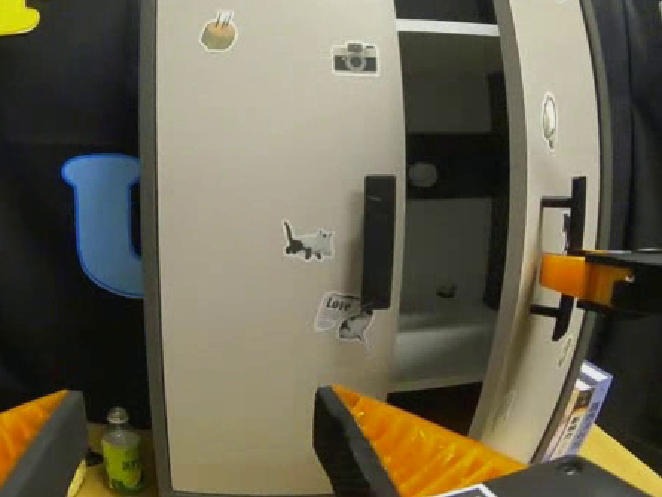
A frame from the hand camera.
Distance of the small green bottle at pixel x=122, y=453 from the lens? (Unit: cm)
Maybe 64.7 centimeters.

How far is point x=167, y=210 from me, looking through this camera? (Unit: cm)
I'd estimate 46.0 centimeters.

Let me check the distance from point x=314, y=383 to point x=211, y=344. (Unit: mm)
Looks like 129 millimeters.

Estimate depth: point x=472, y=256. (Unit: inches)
Approximately 33.5 inches.

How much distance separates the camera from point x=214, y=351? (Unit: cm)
51.0 centimeters or so.

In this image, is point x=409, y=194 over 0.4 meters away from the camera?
Yes.

